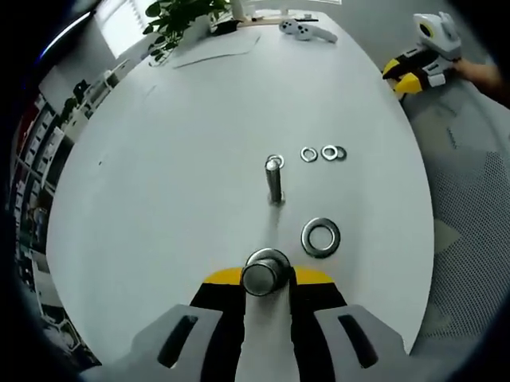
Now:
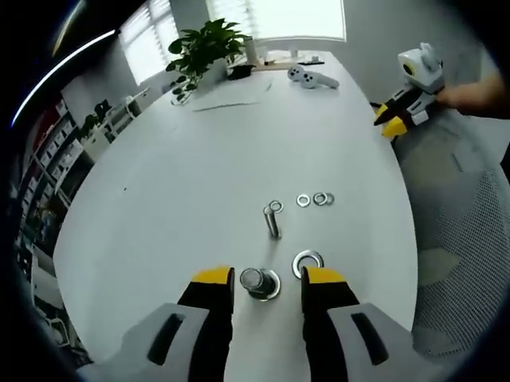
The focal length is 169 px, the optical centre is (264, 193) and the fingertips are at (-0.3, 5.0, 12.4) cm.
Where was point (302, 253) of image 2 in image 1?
[313, 221]
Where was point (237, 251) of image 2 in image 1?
[239, 224]
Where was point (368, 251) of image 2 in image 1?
[386, 217]
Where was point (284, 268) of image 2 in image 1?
[291, 241]
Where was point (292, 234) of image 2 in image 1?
[297, 195]
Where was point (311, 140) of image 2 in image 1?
[312, 88]
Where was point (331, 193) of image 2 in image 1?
[341, 147]
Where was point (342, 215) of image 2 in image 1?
[355, 172]
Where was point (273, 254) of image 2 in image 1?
[277, 223]
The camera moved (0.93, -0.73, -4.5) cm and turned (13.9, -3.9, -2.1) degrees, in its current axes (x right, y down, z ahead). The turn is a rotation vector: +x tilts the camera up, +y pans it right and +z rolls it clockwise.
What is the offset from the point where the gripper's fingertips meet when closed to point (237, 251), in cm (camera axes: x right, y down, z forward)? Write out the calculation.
Match in image 1: (239, 224)
Lens distortion: too large to triangulate
Depth by eye ≈ 19.6 cm
Right of the camera ≈ -3.3 cm
Down from the camera ≈ 7.1 cm
From the fingertips = (right, down, depth) − fingertips = (-3.3, 7.1, 19.6) − (-0.3, 5.0, 12.4) = (-3.0, 2.1, 7.2) cm
Would closing now pinch that exact spot? no
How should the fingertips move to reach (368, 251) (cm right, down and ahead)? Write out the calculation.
Match in image 1: (386, 217)
Lens distortion: too large to triangulate
Depth by eye ≈ 16.7 cm
Right of the camera ≈ 12.5 cm
Down from the camera ≈ 6.9 cm
From the fingertips = (right, down, depth) − fingertips = (12.5, 6.9, 16.7) − (-0.3, 5.0, 12.4) = (12.8, 1.9, 4.3) cm
Would closing now pinch that exact spot? no
